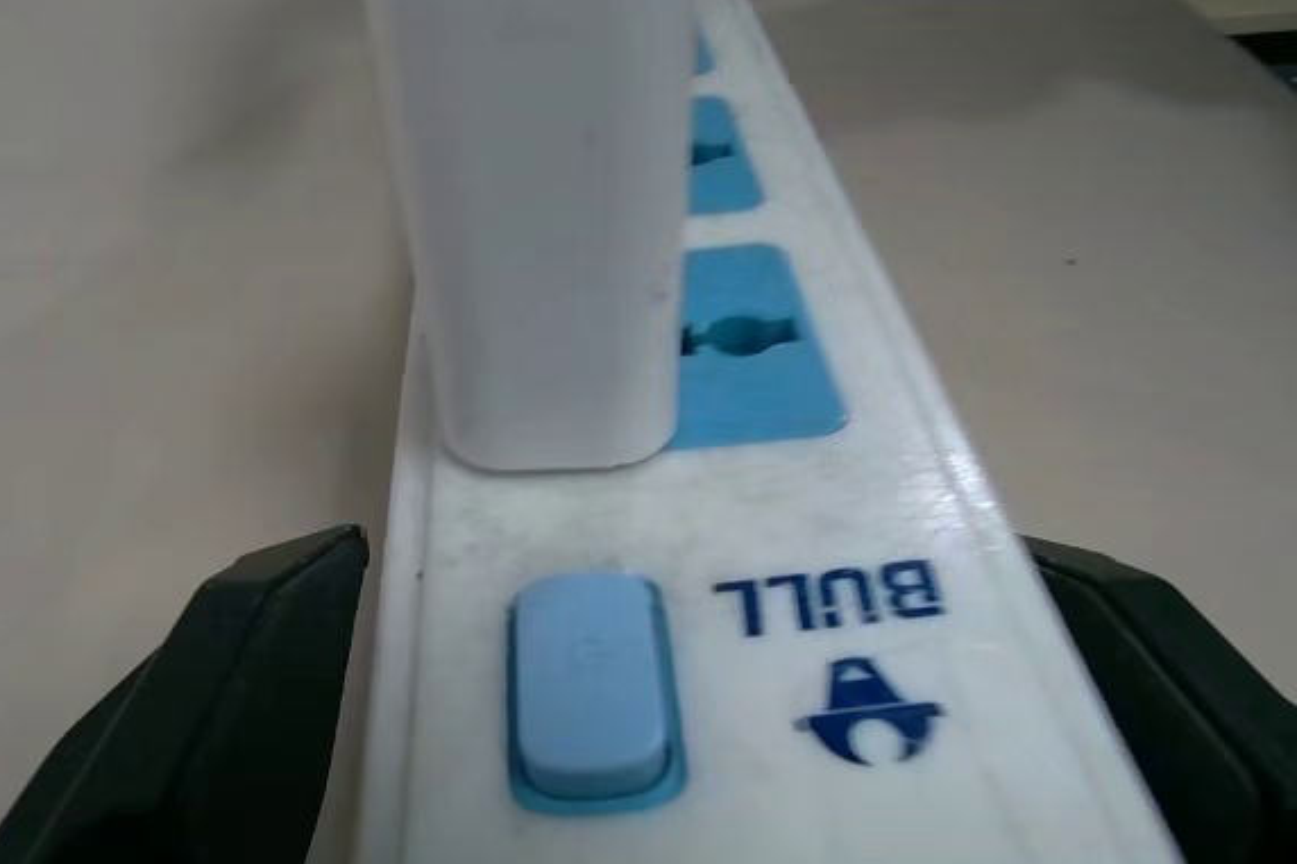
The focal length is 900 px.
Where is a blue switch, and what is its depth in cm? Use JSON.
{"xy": [595, 704], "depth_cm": 6.7}
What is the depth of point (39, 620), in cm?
12.1
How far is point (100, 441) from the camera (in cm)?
14.4
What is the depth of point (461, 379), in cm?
7.9
